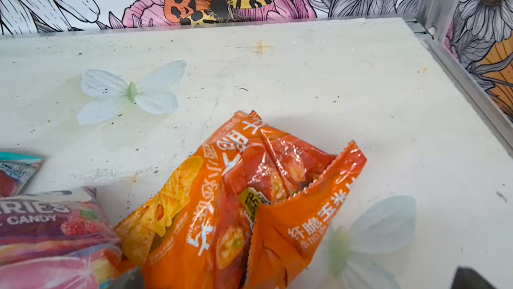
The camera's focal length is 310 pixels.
What's the left-right separation from the fingertips to the big orange packet at x=221, y=240? Use meters. No need to be exact. Leave out the unit. Use signs: + is left. Answer: 0.03
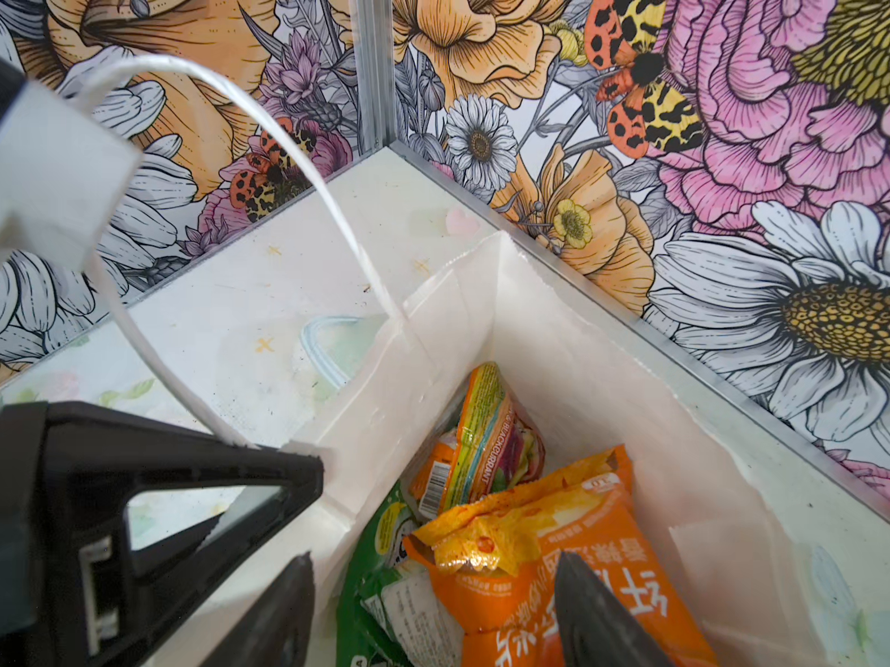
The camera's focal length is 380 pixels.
What's the left-right separation from the fingertips to the orange packet at x=489, y=549? Use meters. No need to be exact. Leave out the unit. Count left as positive. Answer: -0.03
